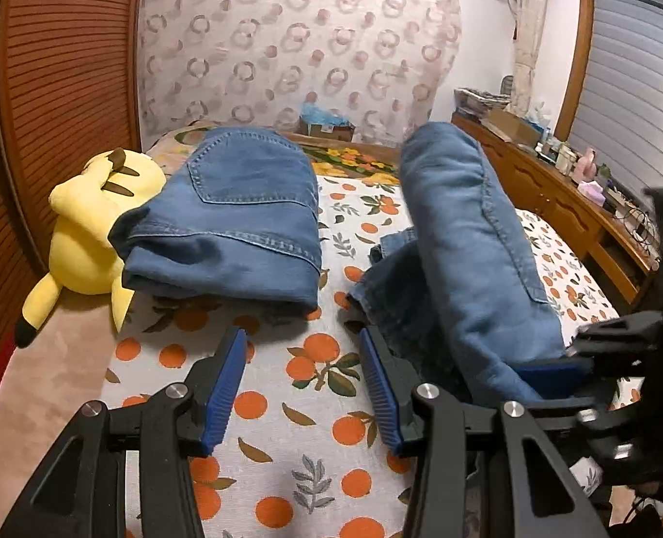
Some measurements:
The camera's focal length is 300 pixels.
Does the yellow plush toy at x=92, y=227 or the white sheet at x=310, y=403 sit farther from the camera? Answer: the yellow plush toy
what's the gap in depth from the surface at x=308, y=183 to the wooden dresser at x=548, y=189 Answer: 38.0 inches
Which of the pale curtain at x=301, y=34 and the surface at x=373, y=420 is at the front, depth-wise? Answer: the surface at x=373, y=420
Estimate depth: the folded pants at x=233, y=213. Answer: 9.8 inches
